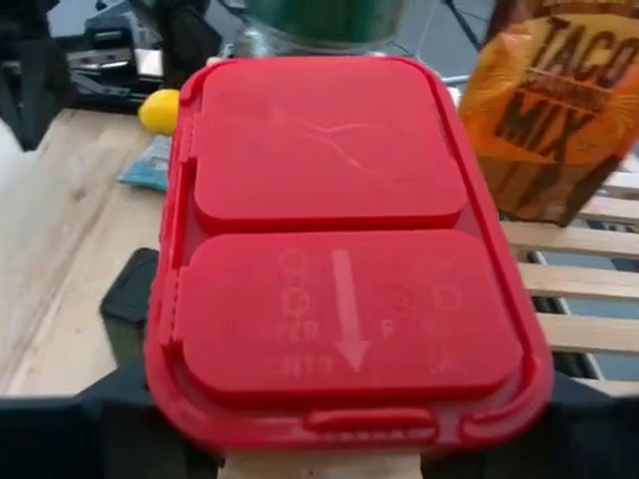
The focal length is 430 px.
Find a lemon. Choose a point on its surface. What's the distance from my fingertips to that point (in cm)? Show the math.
Where the fingertips would meet: at (307, 315), depth ≈ 10.9 cm
Lemon: at (160, 108), depth ≈ 48.8 cm
Ahead = object depth − fingertip depth = 48.8 − 10.9 = 37.9 cm
Right of the fingertips ≈ -12.9 cm
Down from the fingertips ≈ -17.0 cm
Total distance = √(ahead² + right² + down²) = √(37.9² + (-12.9)² + (-17.0)²) = 43.5 cm
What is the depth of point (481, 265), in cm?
6.5
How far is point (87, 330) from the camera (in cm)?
33.5
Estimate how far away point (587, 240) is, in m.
0.212
